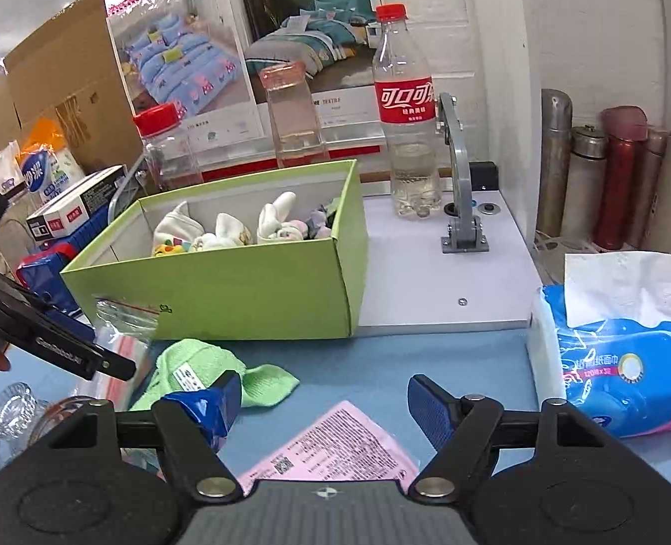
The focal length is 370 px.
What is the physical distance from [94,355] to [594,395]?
0.297m

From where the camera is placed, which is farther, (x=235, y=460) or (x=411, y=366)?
(x=411, y=366)

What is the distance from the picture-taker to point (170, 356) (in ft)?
0.818

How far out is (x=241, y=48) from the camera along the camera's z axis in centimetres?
44.0

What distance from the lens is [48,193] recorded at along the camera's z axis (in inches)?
21.05

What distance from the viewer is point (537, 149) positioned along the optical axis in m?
0.298

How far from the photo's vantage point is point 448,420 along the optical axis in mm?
93

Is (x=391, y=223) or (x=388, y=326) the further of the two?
(x=391, y=223)

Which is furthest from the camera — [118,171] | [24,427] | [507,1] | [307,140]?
[118,171]

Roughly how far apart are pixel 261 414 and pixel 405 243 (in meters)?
0.227

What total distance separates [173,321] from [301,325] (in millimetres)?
119

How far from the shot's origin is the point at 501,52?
12.64 inches

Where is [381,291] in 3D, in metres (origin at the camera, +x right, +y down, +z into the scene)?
(0.041, 0.017, 0.331)

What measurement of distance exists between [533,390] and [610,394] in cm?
7.5

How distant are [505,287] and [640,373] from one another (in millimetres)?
157

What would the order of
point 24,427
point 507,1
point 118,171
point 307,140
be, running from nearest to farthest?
point 24,427 → point 507,1 → point 307,140 → point 118,171

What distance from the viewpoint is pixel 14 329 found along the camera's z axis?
0.494 ft

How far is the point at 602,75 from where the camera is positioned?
38.4cm

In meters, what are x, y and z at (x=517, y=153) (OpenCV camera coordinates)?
(0.194, -0.129, 0.349)

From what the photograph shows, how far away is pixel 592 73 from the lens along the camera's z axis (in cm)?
38.7

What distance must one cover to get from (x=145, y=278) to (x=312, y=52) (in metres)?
0.369

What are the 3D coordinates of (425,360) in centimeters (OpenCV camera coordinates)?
(6.8, 6.6, 27.0)

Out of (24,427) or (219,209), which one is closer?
(24,427)
